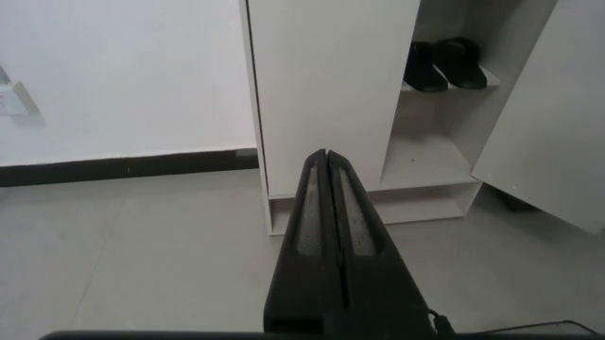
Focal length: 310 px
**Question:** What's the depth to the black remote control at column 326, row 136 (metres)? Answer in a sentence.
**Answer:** I don't see the black remote control anywhere in the frame.

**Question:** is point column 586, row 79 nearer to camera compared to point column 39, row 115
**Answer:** yes

